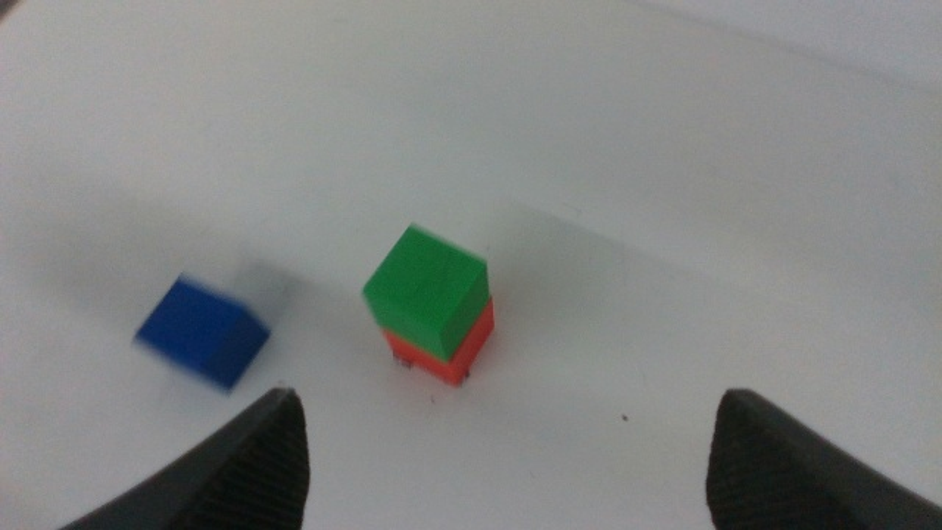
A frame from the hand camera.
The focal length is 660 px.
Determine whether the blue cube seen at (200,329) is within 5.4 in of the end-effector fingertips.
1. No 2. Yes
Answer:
1.
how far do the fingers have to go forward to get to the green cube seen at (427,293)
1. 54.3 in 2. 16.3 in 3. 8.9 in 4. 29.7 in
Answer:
3.
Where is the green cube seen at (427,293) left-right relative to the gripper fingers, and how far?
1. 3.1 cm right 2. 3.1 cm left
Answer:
2.
